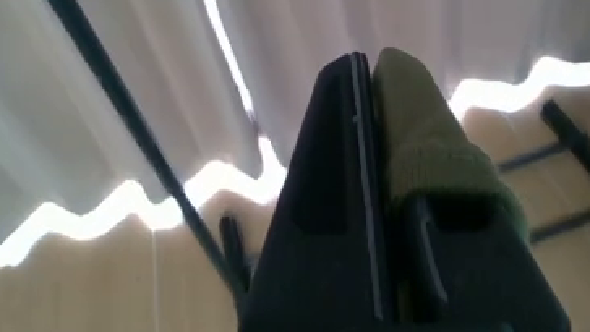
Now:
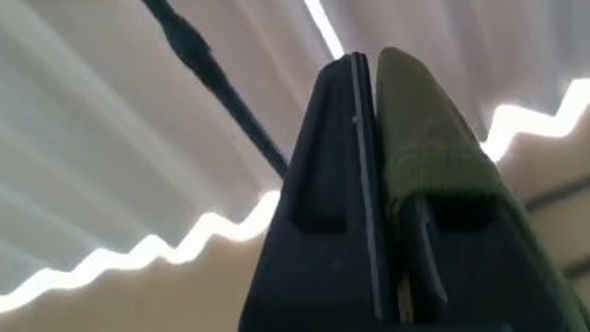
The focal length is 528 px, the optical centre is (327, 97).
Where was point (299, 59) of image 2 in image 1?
[169, 14]
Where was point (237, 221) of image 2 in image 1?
[81, 213]
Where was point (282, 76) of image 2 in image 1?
[149, 38]
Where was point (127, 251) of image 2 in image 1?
out of view
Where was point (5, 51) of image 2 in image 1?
out of view
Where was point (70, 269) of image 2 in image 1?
out of view
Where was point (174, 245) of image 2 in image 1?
out of view
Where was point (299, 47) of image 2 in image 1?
out of view
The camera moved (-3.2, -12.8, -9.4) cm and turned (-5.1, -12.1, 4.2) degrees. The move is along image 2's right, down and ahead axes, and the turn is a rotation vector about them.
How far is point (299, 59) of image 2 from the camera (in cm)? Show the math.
In image 1: (169, 14)
Lens distortion: small
Without the rotation = (169, 14) rotated by (5.1, 12.1, -4.2) degrees = (276, -23)
Shift in y = -23 - 59 = -82 px
Pixels from centre = -23 - 97 = -120 px
Depth = (focal length * move down - pixels from centre * move ahead) / shift = (528 * (-12.8) - (-120) * (-9.4)) / (-82) = (-6758.4 - 1128) / (-82) = -7886.4 / (-82) = 96.2 cm
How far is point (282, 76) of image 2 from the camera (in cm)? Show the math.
In image 1: (149, 38)
Lens distortion: small
Without the rotation = (149, 38) rotated by (5.1, 12.1, -4.2) degrees = (260, 2)
Shift in y = 2 - 76 = -74 px
Pixels from centre = 2 - 97 = -95 px
Depth = (focal length * move down - pixels from centre * move ahead) / shift = (528 * (-12.8) - (-95) * (-9.4)) / (-74) = (-6758.4 - 893) / (-74) = -7651.4 / (-74) = 103.4 cm
